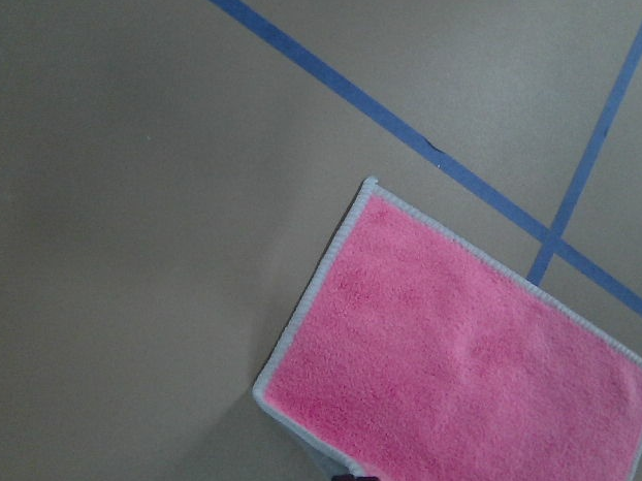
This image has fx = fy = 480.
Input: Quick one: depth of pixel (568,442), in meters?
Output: approximately 0.269 m
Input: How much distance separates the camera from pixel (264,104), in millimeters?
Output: approximately 238 mm
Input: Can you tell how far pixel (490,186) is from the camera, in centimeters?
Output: approximately 26.4 cm
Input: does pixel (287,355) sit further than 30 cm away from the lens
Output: no
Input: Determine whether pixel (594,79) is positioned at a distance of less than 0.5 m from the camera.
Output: yes
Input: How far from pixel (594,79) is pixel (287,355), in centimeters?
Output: approximately 24.3 cm
